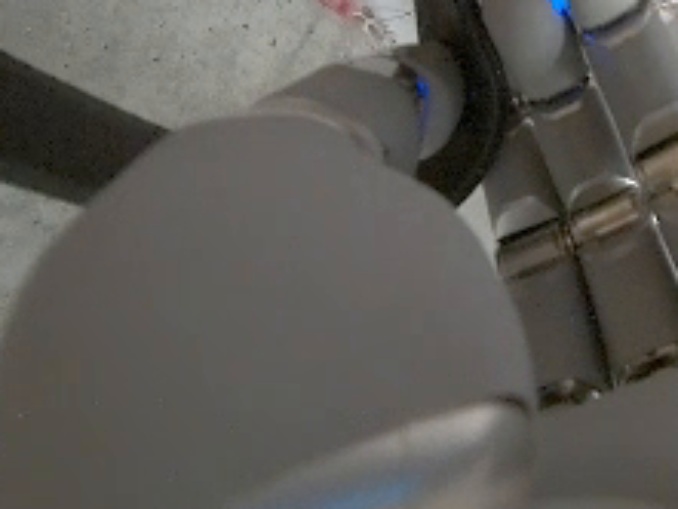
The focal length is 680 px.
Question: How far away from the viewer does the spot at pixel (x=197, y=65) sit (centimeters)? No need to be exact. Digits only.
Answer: 90

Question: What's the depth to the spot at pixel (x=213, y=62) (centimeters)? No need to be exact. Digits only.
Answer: 91

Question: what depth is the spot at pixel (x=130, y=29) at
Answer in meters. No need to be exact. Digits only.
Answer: 0.88

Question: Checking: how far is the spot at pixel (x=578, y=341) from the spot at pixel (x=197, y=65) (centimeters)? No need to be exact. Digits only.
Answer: 84

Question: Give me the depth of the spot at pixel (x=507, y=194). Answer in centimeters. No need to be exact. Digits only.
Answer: 12

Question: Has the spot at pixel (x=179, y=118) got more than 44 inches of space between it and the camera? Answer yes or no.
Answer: No.

